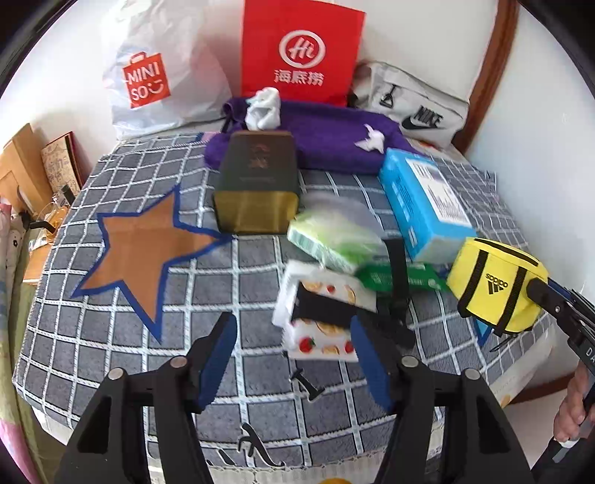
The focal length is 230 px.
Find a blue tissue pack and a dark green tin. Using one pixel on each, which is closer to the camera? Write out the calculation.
Blue tissue pack: at (423, 200), depth ≈ 22.2 cm
Dark green tin: at (257, 178), depth ≈ 19.4 cm
Depths: 19.4 < 22.2
Answer: dark green tin
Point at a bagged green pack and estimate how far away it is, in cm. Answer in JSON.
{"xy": [331, 234], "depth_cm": 19.6}
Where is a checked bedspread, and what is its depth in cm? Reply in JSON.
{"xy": [111, 334], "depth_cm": 15.5}
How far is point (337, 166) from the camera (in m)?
0.300
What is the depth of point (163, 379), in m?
0.060
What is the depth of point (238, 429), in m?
0.135
